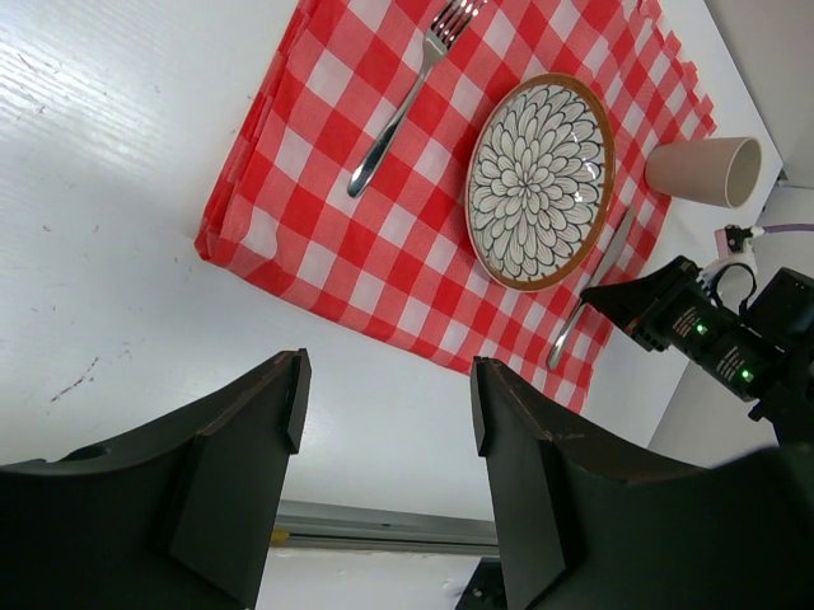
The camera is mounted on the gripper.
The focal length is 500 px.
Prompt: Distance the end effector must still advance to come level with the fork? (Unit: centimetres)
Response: 35.7 centimetres ahead.

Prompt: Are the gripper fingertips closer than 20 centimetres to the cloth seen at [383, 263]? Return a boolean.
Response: false

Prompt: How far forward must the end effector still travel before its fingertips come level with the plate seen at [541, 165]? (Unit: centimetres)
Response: 35.3 centimetres or so.

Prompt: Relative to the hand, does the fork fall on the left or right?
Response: Should be right.

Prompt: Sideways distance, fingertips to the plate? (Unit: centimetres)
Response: That's 13.9 centimetres to the right.

